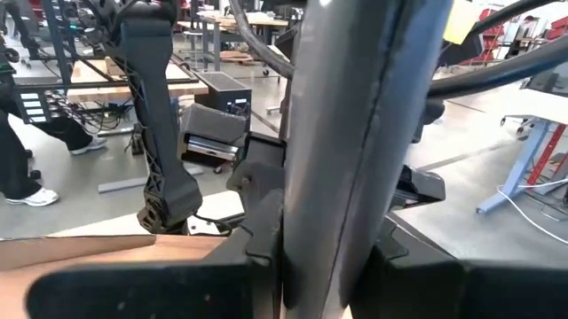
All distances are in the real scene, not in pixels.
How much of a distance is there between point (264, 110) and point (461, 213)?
231.3 centimetres

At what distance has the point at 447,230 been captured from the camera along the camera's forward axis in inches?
72.99

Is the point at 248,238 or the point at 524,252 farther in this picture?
the point at 524,252

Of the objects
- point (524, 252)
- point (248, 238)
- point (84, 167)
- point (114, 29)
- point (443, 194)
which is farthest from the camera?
point (84, 167)

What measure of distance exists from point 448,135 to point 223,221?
347.4 centimetres

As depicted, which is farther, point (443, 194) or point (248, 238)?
point (443, 194)

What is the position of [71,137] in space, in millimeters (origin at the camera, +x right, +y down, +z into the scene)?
(-1683, -152, 2255)

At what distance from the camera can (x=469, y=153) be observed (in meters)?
2.938

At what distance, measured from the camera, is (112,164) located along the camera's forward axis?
2.235 metres

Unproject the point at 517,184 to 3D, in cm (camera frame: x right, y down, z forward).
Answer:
(175.4, 20.9, 210.8)

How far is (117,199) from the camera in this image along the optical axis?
1.853 m

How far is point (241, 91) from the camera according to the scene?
192.7 cm

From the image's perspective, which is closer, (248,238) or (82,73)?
(248,238)

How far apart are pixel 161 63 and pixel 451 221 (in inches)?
83.23

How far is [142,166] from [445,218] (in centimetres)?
227.6

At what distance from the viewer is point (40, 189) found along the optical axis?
71.81 inches

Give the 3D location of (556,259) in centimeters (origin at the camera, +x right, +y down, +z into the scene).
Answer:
(164.0, 61.4, 169.5)

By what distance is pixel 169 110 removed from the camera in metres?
0.411

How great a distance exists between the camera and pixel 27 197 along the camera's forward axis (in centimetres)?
174.5

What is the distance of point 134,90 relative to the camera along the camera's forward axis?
1.265 feet

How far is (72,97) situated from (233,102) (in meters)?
0.905

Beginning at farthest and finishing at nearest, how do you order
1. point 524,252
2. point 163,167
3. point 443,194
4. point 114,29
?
point 524,252, point 163,167, point 114,29, point 443,194

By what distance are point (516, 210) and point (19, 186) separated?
3362mm
